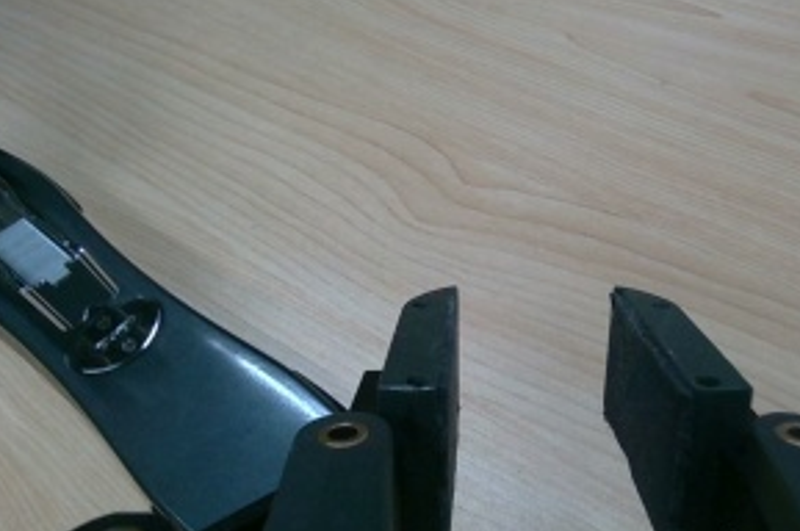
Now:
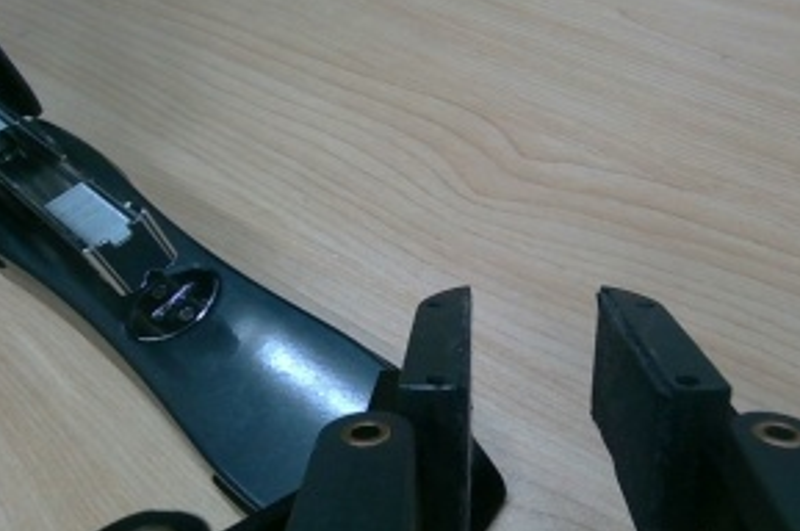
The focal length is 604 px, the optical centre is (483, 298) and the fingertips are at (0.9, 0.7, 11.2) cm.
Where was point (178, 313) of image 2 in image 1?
[121, 345]
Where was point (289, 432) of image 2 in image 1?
[229, 460]
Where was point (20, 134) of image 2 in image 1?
out of view
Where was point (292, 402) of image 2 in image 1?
[232, 430]
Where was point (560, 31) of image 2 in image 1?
[508, 55]
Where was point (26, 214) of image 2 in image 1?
out of view
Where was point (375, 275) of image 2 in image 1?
[318, 302]
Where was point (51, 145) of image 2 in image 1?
out of view
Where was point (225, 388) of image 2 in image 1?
[166, 418]
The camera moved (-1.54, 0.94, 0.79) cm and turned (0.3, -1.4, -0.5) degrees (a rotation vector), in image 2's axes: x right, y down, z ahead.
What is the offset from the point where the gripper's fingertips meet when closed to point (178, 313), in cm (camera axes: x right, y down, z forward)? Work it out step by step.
In image 1: (121, 345)
Lens distortion: small
Without the rotation = (121, 345) rotated by (-0.3, 1.4, 0.5) degrees = (140, 344)
Parallax in x = 140 − 178 = -38 px
Pixels from centre = 140 − 483 = -343 px
Depth = (focal length × move right − pixels from centre × move ahead) / parallax = (604 × (-1.54) − (-343) × 0.79) / (-38) = (-930.16 − (-270.97)) / (-38) = -659.19 / (-38) = 17.3 cm
Right of the camera = (x − centre x) × depth / focal length = (178 − 483) × 17.3 / 604 = -8.7 cm
Down from the camera = (y − centre y) × depth / focal length = (313 − 298) × 17.3 / 604 = 0.4 cm
Offset = (right, down, depth) − fingertips = (-8.7, 0.4, 17.3) − (0.9, 0.7, 11.2) = (-9.6, -0.3, 6.1) cm
Would closing now pinch that exact spot? no
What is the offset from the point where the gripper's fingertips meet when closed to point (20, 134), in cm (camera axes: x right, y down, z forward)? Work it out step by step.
In image 1: out of view, so can't triangulate
Estimated depth ≈ 18.7 cm
Right of the camera ≈ -14.5 cm
Down from the camera ≈ -5.1 cm
Offset = (right, down, depth) − fingertips = (-14.5, -5.1, 18.7) − (0.9, 0.7, 11.2) = (-15.4, -5.8, 7.5) cm
Would closing now pinch that exact spot? no
